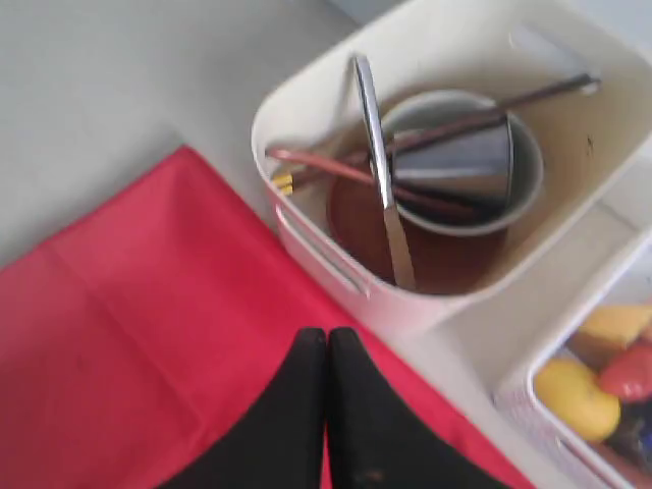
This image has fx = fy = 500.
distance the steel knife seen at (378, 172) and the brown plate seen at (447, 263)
8.6 cm
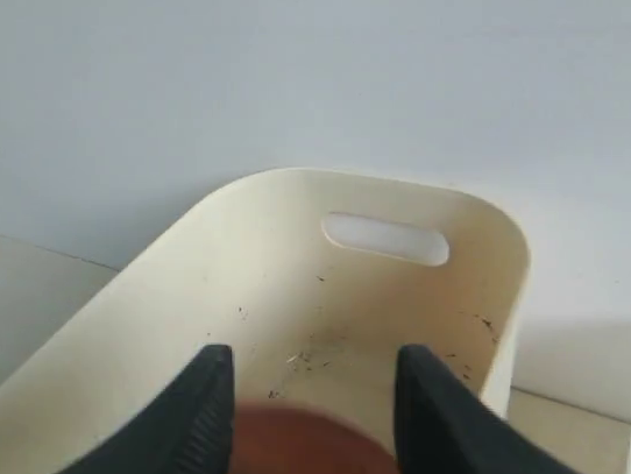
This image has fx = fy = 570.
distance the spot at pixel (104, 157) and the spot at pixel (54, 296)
16.4 cm
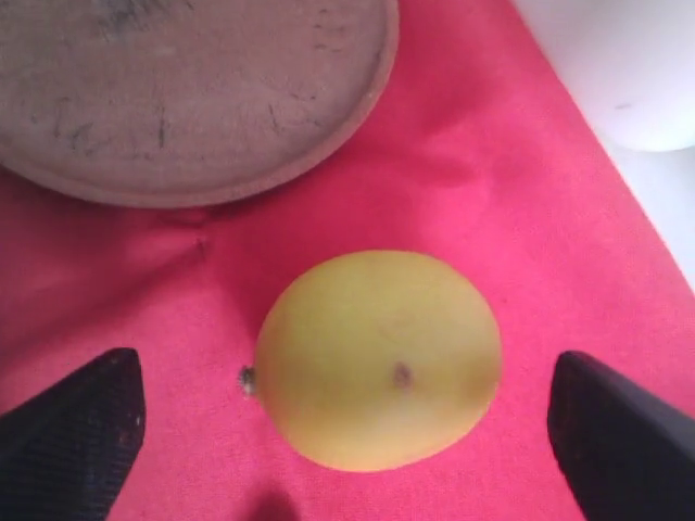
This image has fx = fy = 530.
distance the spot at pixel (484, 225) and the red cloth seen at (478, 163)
2.2 cm
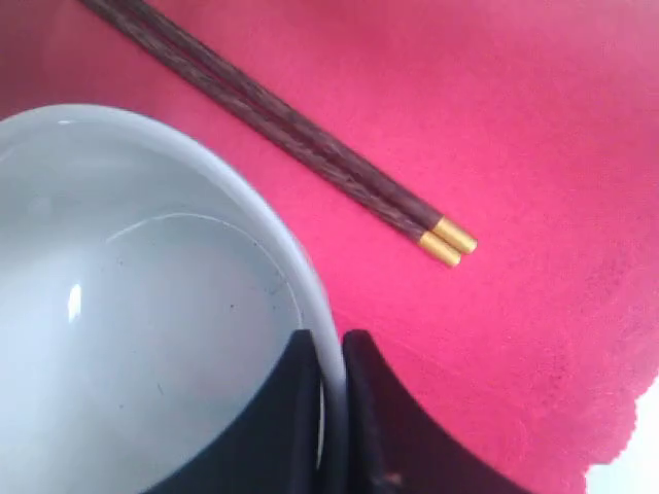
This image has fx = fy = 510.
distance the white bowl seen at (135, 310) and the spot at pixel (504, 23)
14.8 cm
